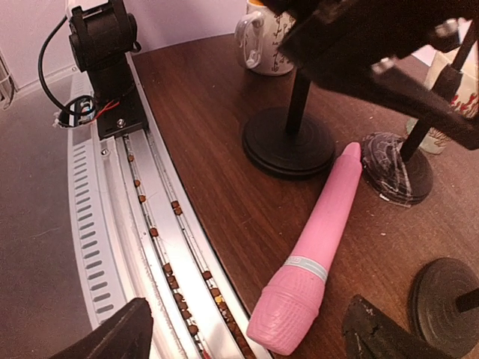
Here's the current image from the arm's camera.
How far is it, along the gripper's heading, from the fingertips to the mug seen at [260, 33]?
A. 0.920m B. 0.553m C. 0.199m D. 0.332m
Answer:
D
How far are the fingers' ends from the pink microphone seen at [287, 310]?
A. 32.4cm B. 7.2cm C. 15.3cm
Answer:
B
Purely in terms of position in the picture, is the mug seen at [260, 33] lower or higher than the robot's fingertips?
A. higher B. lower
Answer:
A
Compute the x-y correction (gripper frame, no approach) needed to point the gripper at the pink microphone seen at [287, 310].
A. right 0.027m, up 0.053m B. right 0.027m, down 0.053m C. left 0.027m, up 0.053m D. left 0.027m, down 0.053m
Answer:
B
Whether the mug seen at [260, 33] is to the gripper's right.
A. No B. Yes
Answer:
B
